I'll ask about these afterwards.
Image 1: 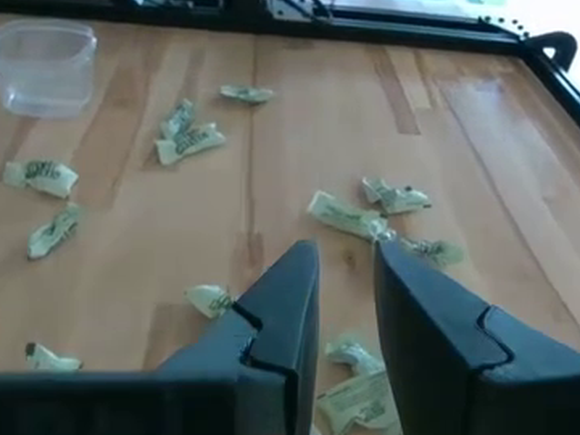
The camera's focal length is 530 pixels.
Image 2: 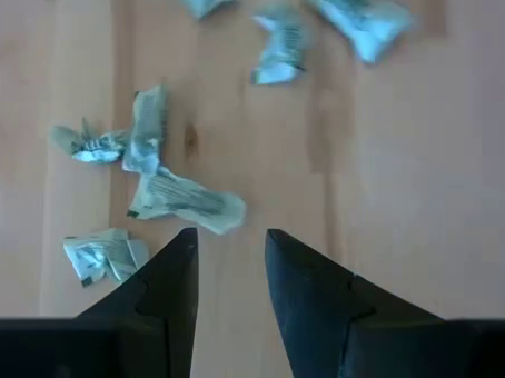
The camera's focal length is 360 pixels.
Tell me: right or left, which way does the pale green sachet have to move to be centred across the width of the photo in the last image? right
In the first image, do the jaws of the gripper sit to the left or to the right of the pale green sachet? right
